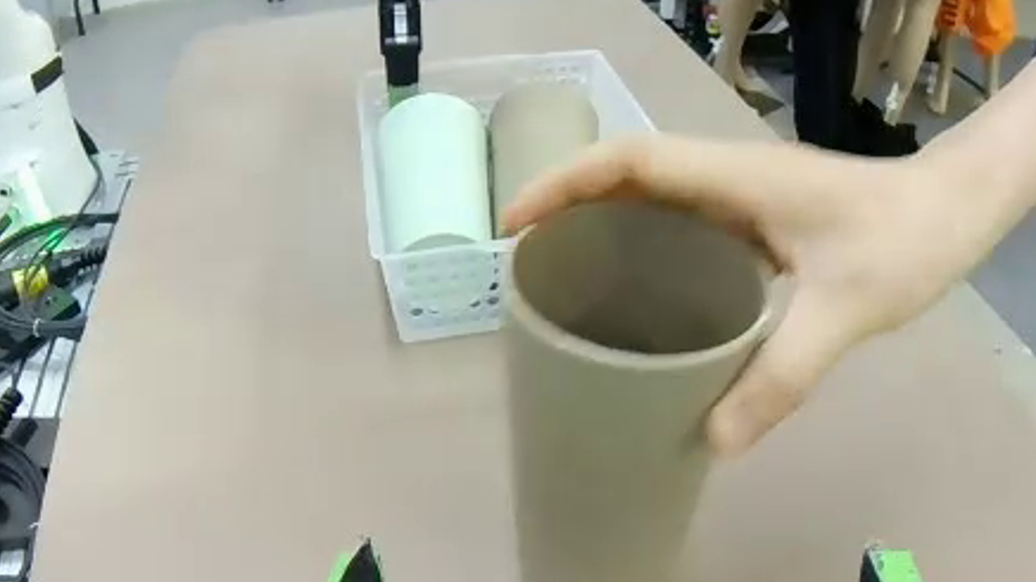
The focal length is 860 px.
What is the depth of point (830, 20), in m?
2.07
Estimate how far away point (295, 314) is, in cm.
55.1
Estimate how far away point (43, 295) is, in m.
0.75
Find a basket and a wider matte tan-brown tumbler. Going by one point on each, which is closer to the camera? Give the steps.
Basket: pixel (447, 293), depth ≈ 51.7 cm
Wider matte tan-brown tumbler: pixel (637, 300), depth ≈ 32.0 cm
Compare the depths: 32.0 < 51.7
Closer: wider matte tan-brown tumbler
